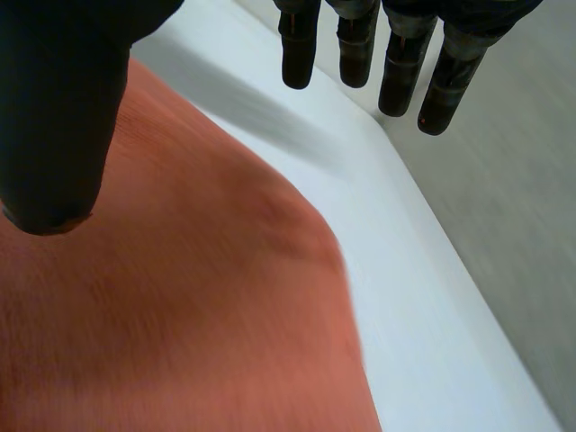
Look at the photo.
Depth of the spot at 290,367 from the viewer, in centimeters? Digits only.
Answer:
19.8
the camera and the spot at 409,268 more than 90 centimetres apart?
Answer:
no
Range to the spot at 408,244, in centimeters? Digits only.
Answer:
47.6
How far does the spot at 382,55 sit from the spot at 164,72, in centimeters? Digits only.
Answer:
54.0
